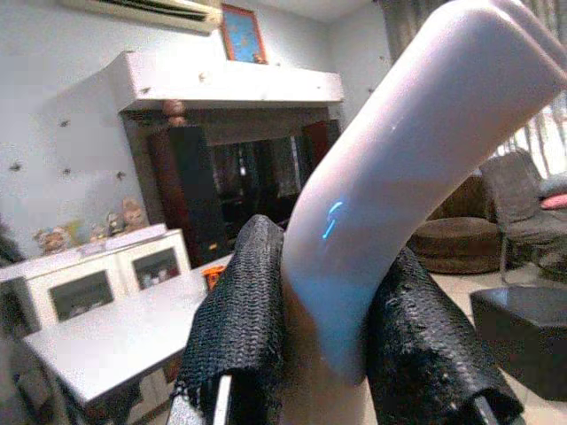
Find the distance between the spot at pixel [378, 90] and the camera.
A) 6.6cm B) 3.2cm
A) 6.6cm
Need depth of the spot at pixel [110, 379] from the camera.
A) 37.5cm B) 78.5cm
B) 78.5cm
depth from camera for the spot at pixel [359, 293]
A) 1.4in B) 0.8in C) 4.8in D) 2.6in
D) 2.6in
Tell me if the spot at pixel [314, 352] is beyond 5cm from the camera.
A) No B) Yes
B) Yes
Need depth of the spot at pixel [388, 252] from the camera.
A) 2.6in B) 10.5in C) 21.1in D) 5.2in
A) 2.6in
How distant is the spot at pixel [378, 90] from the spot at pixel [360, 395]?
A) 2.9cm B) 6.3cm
B) 6.3cm
